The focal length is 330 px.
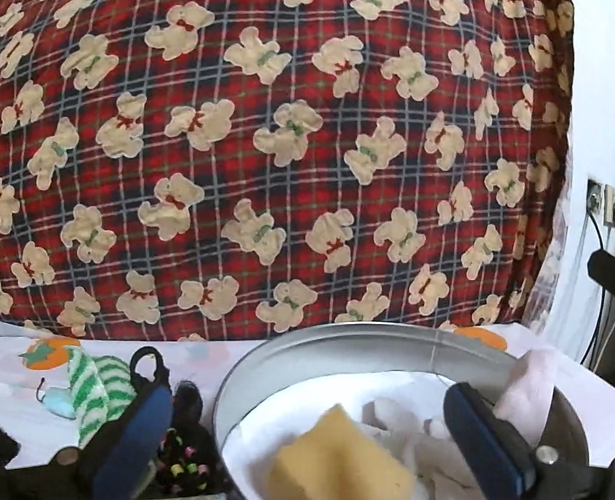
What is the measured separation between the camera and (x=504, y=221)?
1.456 feet

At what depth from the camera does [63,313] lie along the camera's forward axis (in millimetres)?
339

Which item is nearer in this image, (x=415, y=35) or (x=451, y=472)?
(x=451, y=472)

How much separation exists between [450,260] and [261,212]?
0.28m

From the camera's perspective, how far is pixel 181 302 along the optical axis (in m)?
0.38

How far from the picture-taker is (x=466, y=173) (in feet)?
1.37

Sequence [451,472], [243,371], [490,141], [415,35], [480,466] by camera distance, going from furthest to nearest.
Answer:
[490,141] → [415,35] → [243,371] → [451,472] → [480,466]

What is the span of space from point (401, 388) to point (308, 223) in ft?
0.69

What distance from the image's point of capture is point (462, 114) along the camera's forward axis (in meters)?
0.39

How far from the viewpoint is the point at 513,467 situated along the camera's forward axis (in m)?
0.06

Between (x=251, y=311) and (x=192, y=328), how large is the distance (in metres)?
0.08

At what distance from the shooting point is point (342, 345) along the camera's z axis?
1.059 ft

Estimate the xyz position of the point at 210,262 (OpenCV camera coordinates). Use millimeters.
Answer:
(-112, 13, 367)

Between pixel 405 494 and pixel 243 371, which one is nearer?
pixel 405 494

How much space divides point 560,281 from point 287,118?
1.938 feet

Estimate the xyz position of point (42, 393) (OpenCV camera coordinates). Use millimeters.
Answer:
(-284, 140, 237)

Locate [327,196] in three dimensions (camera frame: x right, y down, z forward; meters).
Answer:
(0.023, -0.063, 0.376)

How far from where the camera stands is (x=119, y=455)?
0.209ft

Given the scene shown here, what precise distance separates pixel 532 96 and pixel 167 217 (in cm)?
56.5

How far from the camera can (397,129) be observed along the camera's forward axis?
0.37m

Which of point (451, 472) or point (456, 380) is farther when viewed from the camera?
point (456, 380)

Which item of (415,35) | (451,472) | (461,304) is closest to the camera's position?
(451,472)

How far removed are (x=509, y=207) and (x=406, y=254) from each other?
0.646 feet
